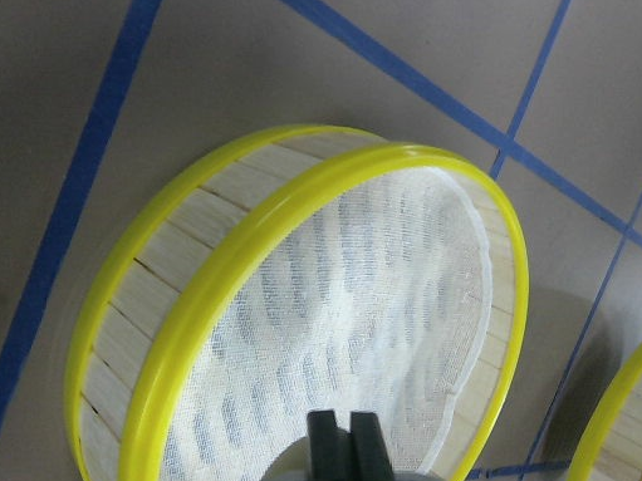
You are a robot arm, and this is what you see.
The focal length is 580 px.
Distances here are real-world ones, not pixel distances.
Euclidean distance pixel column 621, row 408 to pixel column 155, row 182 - 17.8 inches
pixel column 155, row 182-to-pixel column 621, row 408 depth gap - 11.0 inches
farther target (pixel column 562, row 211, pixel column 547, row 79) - Pixel column 562, row 211
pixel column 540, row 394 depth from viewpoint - 20.4 inches
